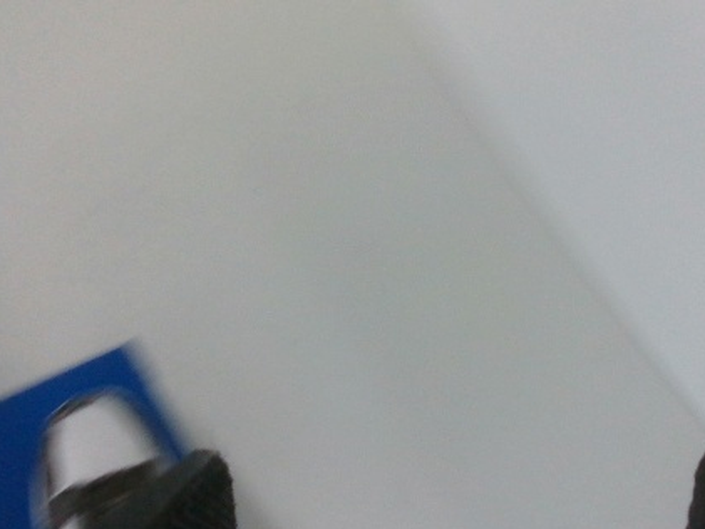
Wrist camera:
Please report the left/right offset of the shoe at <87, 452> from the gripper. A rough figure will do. Looks like 17 centimetres left.
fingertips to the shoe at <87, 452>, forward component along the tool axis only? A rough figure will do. The shoe at <87, 452> is 22 centimetres ahead.
